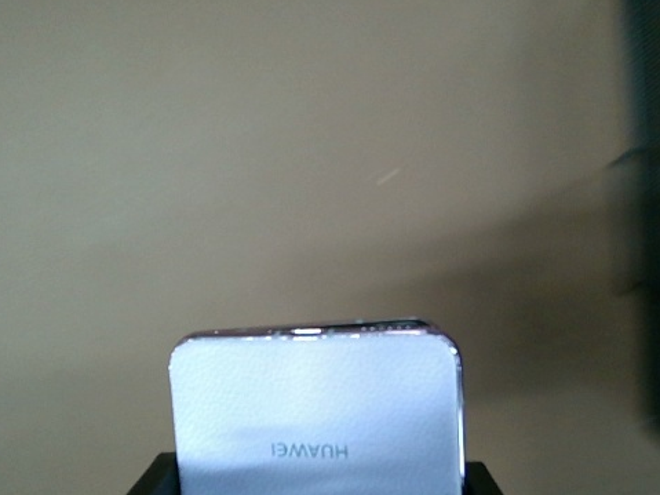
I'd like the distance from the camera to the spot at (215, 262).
About 34.9 centimetres.

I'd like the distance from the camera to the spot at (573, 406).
About 35.5 centimetres.

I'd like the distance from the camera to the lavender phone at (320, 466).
About 14.1 centimetres.

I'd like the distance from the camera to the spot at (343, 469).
About 14.0 centimetres.

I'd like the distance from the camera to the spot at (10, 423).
About 35.6 centimetres.

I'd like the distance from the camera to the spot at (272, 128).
About 34.2 centimetres.

